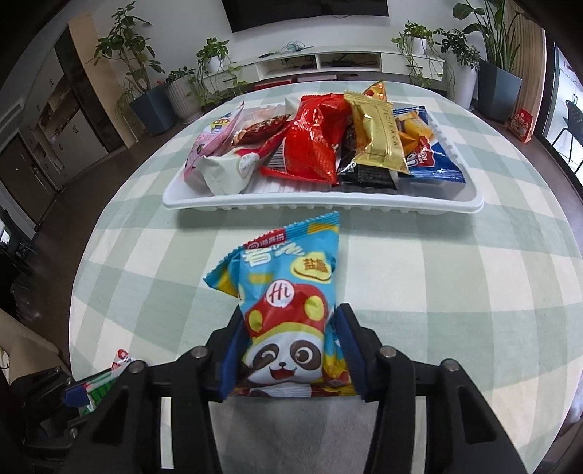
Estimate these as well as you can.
Input: Estimate how far from the lens the panda packet is. If something is missing from the image, reply 'can't see it'.
Output: 0.089 meters.
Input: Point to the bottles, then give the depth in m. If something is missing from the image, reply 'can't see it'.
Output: can't see it
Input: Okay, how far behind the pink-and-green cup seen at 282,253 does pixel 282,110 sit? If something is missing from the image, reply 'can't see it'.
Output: can't see it
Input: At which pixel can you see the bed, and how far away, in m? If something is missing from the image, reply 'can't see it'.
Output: can't see it
Input: Find a white tray. Give the pixel, then the depth in m. If something is missing from the image, reply 'can't see it'.
Output: 320,198, 0.142 meters
